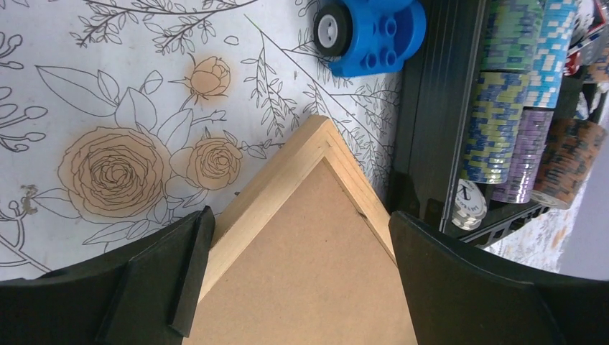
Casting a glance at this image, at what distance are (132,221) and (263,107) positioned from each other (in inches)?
3.14

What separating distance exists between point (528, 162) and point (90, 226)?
0.267 metres

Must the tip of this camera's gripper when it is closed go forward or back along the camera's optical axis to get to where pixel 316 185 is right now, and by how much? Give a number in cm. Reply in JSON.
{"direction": "forward", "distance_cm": 3.3}

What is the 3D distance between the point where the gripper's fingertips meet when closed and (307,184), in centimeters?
3.2

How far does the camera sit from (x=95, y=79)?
0.113 m

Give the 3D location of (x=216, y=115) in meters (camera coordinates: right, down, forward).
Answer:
(-0.042, -0.028, 0.143)

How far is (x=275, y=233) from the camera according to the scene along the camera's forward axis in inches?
6.87

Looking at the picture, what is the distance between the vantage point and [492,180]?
0.190 m

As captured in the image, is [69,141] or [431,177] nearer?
[69,141]

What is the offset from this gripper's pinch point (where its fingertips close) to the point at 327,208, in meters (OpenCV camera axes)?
(0.015, 0.001, 0.044)

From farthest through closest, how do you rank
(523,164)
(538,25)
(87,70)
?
1. (523,164)
2. (538,25)
3. (87,70)

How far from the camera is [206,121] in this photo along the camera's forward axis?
141 mm

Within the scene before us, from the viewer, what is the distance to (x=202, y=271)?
0.132 m

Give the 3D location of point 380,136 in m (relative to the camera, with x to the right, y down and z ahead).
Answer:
(0.052, -0.028, 0.216)

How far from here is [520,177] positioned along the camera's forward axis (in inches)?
8.72

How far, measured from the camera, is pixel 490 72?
18.0 centimetres

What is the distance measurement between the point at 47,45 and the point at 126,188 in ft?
0.185

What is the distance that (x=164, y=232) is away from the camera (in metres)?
0.110

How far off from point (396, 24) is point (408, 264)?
12.9cm

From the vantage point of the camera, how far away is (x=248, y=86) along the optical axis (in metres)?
0.149

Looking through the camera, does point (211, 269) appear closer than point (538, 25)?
Yes

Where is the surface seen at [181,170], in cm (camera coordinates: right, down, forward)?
(-5.6, -0.2, 13.9)

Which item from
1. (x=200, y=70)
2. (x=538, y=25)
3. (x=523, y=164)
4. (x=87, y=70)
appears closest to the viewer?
(x=87, y=70)

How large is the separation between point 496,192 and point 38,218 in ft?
0.864

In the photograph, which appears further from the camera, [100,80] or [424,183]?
[424,183]

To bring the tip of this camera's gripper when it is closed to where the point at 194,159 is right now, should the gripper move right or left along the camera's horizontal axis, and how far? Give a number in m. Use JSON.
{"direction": "left", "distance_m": 0.049}

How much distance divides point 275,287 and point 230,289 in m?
0.031
